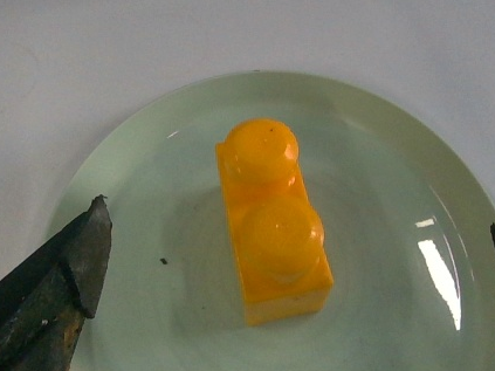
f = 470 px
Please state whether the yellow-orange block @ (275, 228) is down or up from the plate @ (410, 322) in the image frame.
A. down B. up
B
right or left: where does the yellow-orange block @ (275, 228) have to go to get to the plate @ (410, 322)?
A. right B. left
A
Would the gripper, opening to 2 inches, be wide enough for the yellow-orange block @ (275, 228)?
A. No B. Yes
B
